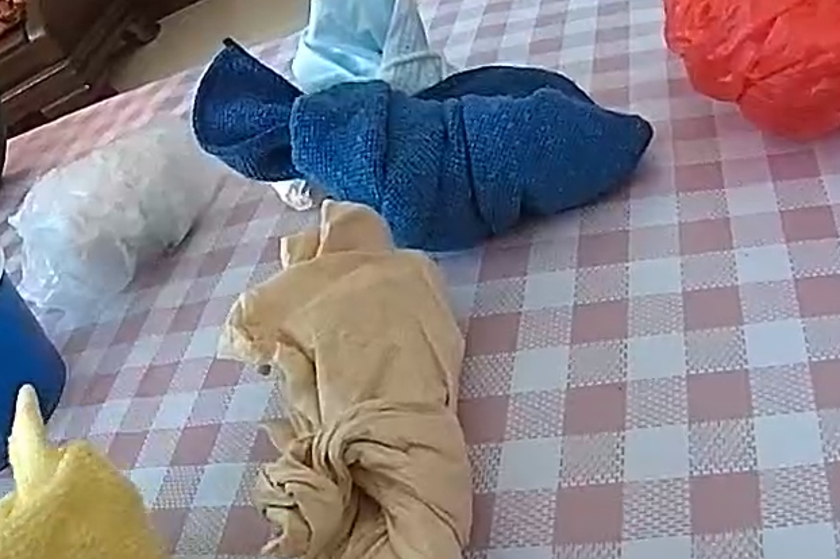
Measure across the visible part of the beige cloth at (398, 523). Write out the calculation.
Physical size ≈ 4.0 cm
Opposite edges: (272, 531), (473, 519)
Apparent size = √((473 − 272)² + (531 − 519)²) = 201 px
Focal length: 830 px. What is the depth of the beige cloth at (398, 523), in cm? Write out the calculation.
Distance from the camera = focal length × physical size ÷ apparent size = 830 × 4.0 ÷ 201 = 16.5 cm
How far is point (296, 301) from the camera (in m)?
0.184
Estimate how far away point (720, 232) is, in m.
0.226
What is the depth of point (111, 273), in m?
0.277
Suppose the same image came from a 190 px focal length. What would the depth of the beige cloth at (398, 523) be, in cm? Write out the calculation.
Distance from the camera = focal length × physical size ÷ apparent size = 190 × 4.0 ÷ 201 = 3.8 cm
